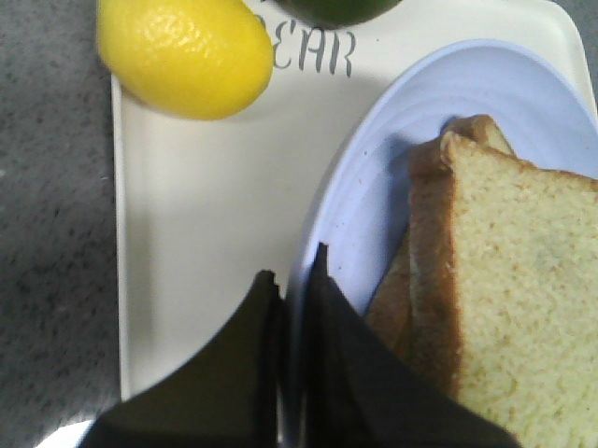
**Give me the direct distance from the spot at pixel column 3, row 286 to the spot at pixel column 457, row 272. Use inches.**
6.8 inches

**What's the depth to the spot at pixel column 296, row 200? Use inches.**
9.9 inches

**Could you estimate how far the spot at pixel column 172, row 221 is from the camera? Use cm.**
21.8 centimeters

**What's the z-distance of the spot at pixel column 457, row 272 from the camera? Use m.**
0.150 meters

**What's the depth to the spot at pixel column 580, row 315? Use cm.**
16.9 centimeters

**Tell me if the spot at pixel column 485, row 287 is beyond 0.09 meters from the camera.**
Yes

